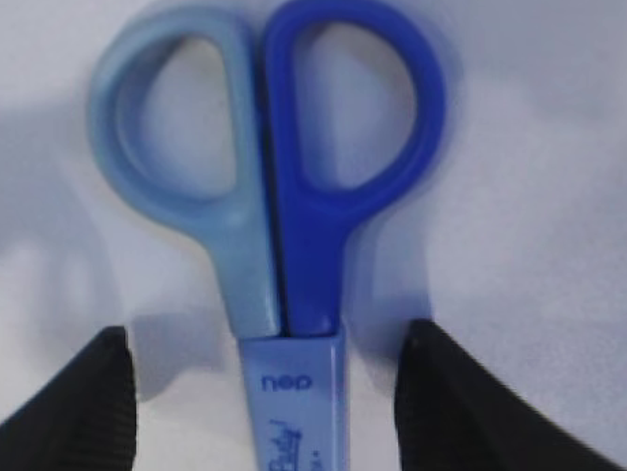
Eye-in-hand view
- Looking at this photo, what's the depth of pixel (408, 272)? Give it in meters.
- Roughly 0.115 meters from the viewpoint.
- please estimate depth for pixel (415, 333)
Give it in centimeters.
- It's 11.4 centimeters away.
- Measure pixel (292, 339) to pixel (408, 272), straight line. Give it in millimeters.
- 23 millimeters
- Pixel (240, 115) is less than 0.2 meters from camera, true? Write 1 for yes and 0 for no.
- 1
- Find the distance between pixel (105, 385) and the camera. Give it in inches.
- Its depth is about 3.8 inches.
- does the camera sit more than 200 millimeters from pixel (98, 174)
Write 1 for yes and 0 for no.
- 0
